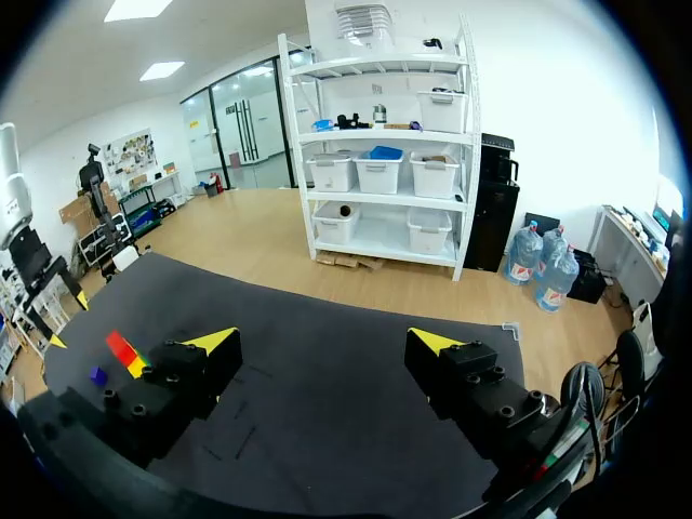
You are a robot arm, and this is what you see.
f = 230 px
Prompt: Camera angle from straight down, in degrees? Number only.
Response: 54

